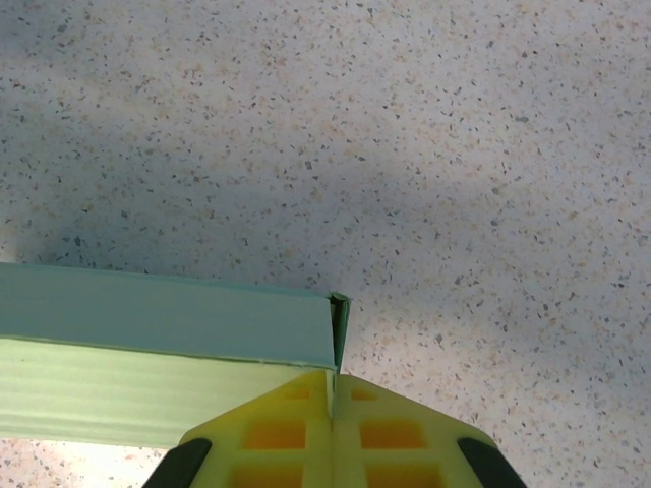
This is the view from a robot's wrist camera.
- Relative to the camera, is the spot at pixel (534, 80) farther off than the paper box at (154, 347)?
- yep
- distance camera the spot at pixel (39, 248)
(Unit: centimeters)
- The depth is 19.9 cm.
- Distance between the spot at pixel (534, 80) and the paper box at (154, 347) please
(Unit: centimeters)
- The distance is about 23.5 cm.
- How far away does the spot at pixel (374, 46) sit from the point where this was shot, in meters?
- About 0.220 m.
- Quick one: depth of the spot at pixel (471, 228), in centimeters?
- 20.9 cm or so.
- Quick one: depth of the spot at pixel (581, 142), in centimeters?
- 21.8 cm from the camera.
